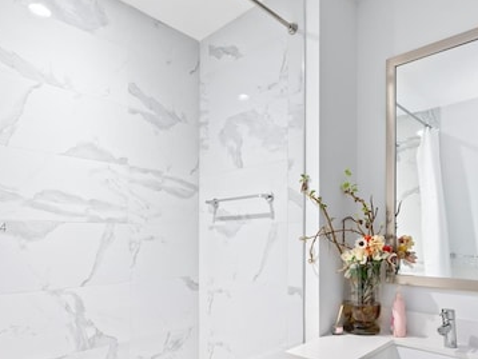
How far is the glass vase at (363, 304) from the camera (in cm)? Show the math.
Opposite edges: (364, 265), (363, 334)
Actual size ≈ 29.5 cm
Apparent size = sqrt((364 - 363)^2 + (334 - 265)^2) = 69 px
Focal length ≈ 370 px
Depth = focal length * actual size / apparent size = 370 * 29.5 / 69 = 158.2 cm
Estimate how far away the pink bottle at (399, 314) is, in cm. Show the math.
Opposite edges: (399, 292), (399, 337)
Actual size ≈ 18.8 cm
Apparent size = 337 - 292 = 45 px
Depth = focal length * actual size / apparent size = 370 * 18.8 / 45 = 154.6 cm
